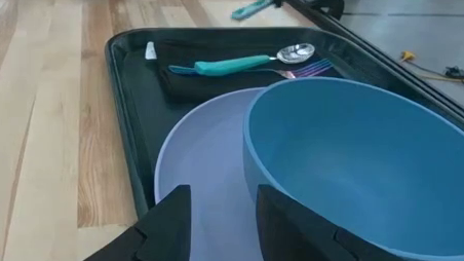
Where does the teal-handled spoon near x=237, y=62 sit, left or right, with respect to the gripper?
right

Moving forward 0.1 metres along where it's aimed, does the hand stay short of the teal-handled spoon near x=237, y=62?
yes

